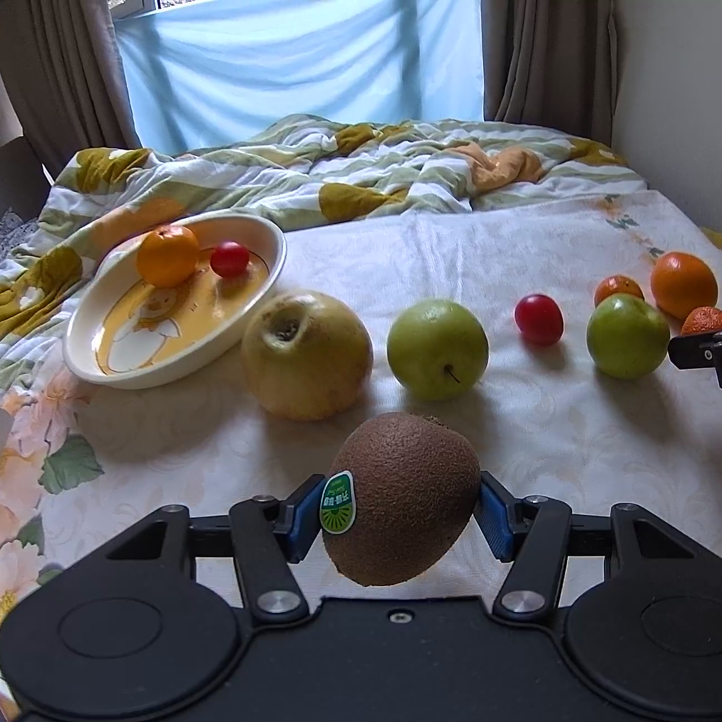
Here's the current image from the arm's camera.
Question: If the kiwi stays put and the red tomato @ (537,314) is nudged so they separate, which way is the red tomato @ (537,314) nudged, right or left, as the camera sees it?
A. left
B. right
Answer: B.

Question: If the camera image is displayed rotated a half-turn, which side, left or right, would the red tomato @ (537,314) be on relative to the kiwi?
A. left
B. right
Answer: A.

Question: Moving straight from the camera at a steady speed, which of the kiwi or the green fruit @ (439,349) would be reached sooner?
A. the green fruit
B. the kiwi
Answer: B.

